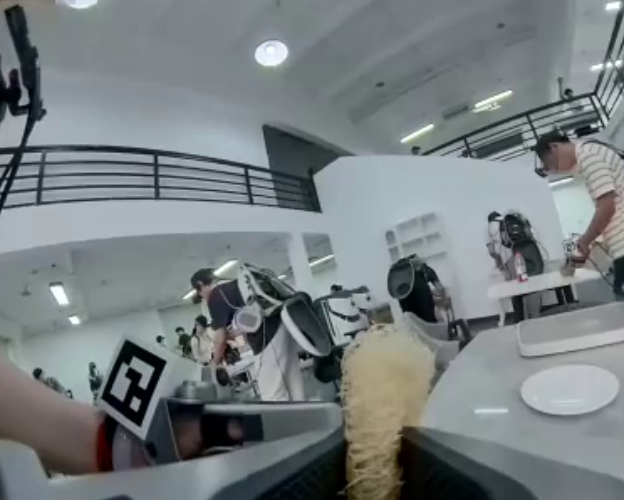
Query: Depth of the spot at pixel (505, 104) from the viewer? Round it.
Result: 4.12 metres
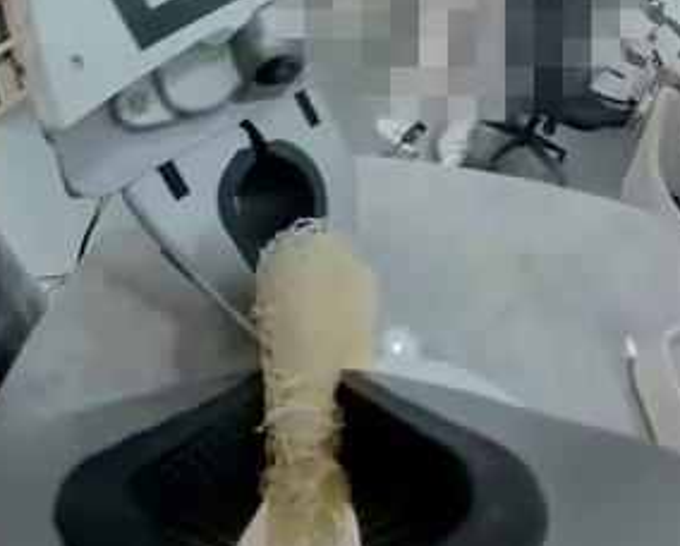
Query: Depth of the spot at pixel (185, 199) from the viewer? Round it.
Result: 0.11 metres
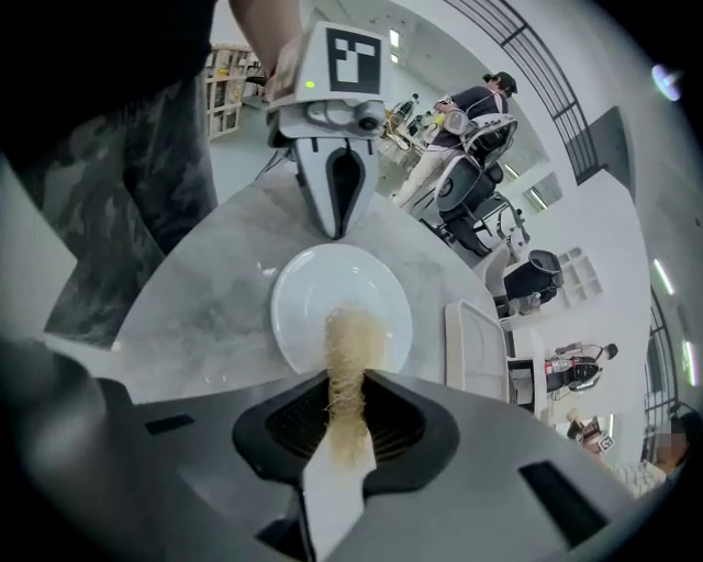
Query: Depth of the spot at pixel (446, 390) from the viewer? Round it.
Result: 0.06 metres
